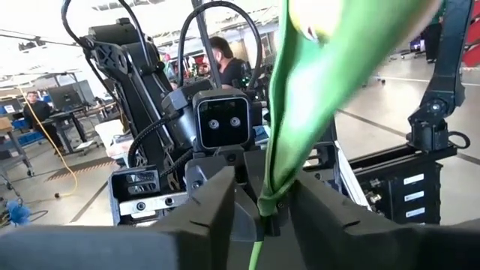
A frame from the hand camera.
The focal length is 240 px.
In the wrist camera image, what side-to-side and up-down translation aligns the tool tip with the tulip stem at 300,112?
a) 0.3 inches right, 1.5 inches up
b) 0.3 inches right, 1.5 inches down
a)
